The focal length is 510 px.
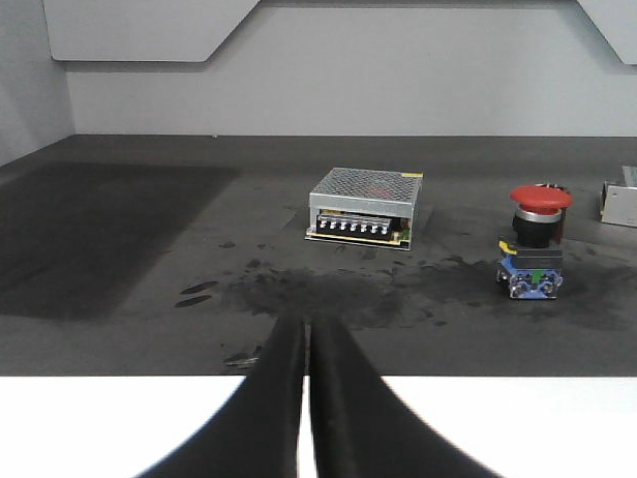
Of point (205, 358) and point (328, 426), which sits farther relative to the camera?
point (205, 358)

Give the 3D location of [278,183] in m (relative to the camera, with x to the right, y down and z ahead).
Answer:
(-0.051, -0.070, 0.645)

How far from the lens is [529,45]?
903 millimetres

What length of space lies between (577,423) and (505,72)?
821 mm

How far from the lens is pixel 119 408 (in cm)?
23.4

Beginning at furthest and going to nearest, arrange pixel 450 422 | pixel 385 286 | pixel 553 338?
pixel 385 286 > pixel 553 338 > pixel 450 422

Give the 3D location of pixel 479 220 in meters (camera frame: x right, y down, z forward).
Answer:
(0.164, -0.019, 0.531)

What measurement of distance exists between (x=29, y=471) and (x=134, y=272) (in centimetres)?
21.5

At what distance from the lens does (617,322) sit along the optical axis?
1.148ft

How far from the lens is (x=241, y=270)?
1.350 ft

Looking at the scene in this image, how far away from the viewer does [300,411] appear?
0.082 metres

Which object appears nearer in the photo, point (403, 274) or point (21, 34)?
point (403, 274)

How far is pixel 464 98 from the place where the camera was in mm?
938

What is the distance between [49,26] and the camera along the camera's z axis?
2.728ft

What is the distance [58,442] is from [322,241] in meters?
0.290

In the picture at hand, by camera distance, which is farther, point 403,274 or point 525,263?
point 403,274

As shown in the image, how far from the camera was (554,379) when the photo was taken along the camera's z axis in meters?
0.254

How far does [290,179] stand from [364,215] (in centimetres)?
22.0

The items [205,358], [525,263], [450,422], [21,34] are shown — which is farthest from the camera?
[21,34]

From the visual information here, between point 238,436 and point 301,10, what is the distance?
0.899 metres

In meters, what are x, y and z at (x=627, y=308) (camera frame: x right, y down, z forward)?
(0.214, 0.048, 0.367)

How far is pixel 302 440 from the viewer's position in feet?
0.806

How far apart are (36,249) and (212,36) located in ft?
1.772
